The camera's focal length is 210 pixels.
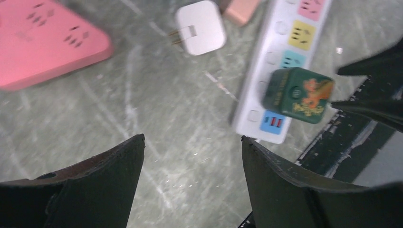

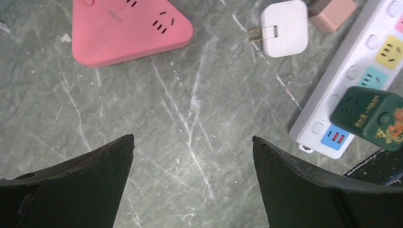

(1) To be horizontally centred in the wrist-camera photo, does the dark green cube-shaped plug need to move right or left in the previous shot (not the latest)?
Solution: left
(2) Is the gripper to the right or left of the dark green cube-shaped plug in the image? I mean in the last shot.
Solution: left
